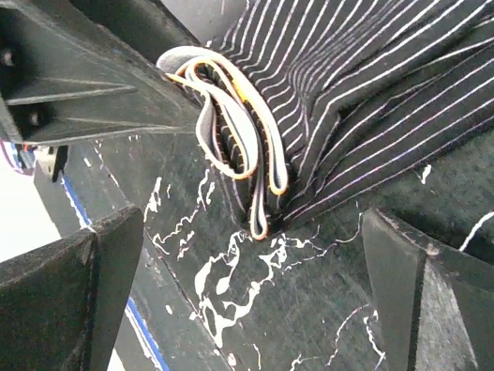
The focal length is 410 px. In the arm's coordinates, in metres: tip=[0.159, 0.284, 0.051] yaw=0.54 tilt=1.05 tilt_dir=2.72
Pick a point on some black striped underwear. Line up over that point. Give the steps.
Black striped underwear: pixel (411, 36)
Where the gripper would land: (259, 214)
Error right in the picture ≈ 0.045 m
Error up in the picture ≈ 0.063 m
Picture right, in the arm's axes = (cos(yaw), sin(yaw)) = (cos(0.54), sin(0.54)) = (0.858, 0.514)
Picture up, in the arm's axes = (-sin(yaw), cos(yaw)) = (-0.514, 0.858)
Move = error right × picture right + error up × picture up = 0.045 × (0.858, 0.514) + 0.063 × (-0.514, 0.858) = (0.006, 0.077) m
New position = tip + move = (0.159, 0.284) + (0.006, 0.077) = (0.165, 0.361) m
Distance to move = √(0.006² + 0.077²) = 0.077 m
Lined up before moving (within 0.02 m)? 0.077 ≥ 0.02, so no
